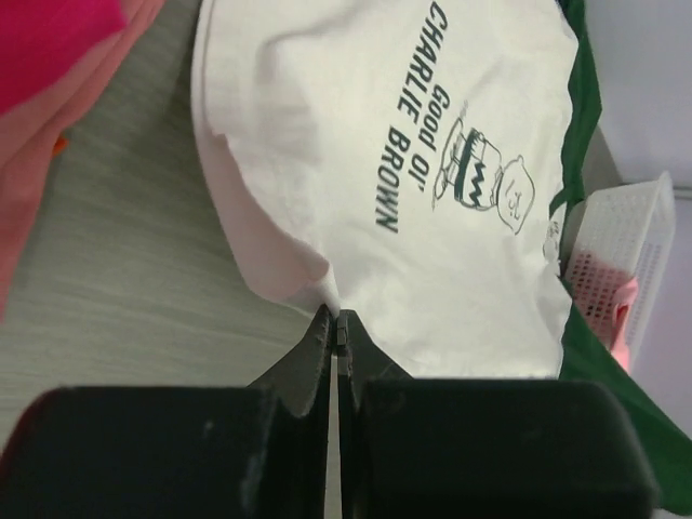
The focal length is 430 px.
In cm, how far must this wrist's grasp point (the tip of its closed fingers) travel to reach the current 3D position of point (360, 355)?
5.3

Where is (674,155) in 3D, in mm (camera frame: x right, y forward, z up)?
(577, 740, 188)

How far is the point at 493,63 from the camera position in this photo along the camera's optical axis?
0.427 meters

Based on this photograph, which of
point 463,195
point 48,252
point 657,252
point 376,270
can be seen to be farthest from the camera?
point 657,252

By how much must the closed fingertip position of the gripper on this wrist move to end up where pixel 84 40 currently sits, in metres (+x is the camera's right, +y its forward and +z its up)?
(-0.093, 0.005, 0.100)

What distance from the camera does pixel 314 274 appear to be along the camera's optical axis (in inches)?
6.53

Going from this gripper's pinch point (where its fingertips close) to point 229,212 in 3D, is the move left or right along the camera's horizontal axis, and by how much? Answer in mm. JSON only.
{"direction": "left", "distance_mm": 52}

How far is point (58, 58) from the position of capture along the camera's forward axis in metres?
0.150

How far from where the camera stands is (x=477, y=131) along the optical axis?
0.418 meters

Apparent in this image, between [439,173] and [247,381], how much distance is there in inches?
9.48

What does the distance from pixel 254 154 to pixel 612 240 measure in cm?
63.6

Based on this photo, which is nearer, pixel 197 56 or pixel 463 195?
pixel 197 56

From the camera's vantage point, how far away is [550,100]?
0.514 meters

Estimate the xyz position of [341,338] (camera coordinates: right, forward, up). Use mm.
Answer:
(-2, 113, -21)

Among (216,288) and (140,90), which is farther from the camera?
(216,288)

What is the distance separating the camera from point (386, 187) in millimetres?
338

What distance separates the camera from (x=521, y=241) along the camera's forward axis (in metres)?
0.486

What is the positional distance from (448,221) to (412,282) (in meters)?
0.079

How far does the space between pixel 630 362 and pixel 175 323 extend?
2.801 ft

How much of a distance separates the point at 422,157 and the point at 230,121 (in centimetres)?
18.7

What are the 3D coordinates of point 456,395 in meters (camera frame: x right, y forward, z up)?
(0.009, 0.034, -0.011)

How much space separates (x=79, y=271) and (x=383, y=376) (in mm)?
207

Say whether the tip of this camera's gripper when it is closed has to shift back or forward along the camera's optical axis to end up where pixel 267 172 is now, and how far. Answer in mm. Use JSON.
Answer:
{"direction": "forward", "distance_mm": 93}

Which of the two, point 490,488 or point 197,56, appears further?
point 197,56

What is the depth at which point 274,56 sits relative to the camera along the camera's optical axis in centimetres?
26.1

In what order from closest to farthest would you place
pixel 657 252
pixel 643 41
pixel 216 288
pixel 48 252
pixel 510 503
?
pixel 510 503
pixel 48 252
pixel 216 288
pixel 643 41
pixel 657 252

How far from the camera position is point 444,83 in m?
0.384
